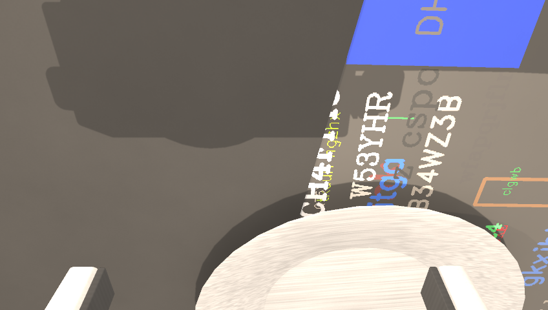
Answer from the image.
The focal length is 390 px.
Input: How far off are the gripper fingertips from point (x=379, y=177)?
A: 115 mm
B: 60 mm
Output: A: 115 mm
Input: What distance along the pointing axis separates the jaws from point (x=502, y=246)?
A: 157 mm
B: 723 mm
C: 337 mm
D: 73 mm
Output: D: 73 mm
Input: how far ahead of the gripper tips is point (x=239, y=205) along its axis
A: 91 mm
B: 186 mm
C: 377 mm
D: 45 mm
Output: A: 91 mm
